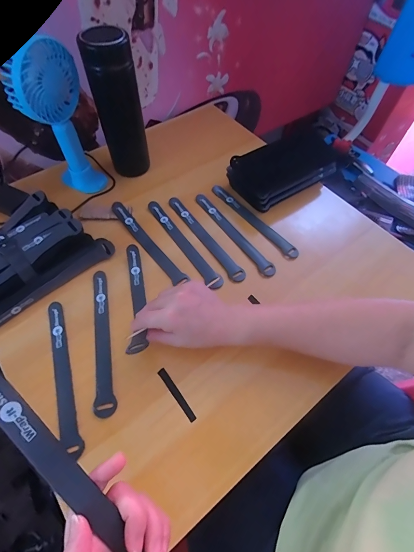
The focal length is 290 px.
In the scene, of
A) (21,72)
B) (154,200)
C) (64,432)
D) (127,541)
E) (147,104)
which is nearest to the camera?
(127,541)

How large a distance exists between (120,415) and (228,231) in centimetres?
31.9

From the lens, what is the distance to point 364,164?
76.5 centimetres

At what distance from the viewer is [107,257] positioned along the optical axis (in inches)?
18.09

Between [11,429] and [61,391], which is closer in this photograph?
[11,429]

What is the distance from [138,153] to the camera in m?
0.551

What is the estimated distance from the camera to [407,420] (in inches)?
16.68

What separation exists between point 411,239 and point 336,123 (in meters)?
0.788

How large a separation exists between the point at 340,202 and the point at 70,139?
48.9cm

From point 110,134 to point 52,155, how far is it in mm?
180

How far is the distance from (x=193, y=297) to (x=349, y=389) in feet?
0.933

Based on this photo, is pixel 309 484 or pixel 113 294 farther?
pixel 113 294

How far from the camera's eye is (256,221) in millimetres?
512

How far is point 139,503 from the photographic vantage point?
220 millimetres

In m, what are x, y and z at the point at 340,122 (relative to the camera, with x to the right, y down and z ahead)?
(0.541, -0.621, 1.190)

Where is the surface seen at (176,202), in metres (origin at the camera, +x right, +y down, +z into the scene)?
(-0.055, -0.133, 0.531)

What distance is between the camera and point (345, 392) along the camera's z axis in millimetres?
439

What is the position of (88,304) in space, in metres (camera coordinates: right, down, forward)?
(-0.172, 0.041, 0.425)

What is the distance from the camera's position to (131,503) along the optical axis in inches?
8.49

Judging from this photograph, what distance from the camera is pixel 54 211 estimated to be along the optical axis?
47.9cm

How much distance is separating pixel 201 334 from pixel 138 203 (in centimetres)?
29.2

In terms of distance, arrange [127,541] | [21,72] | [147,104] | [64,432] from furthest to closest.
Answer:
[147,104]
[21,72]
[64,432]
[127,541]

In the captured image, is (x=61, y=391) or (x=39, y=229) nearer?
(x=61, y=391)
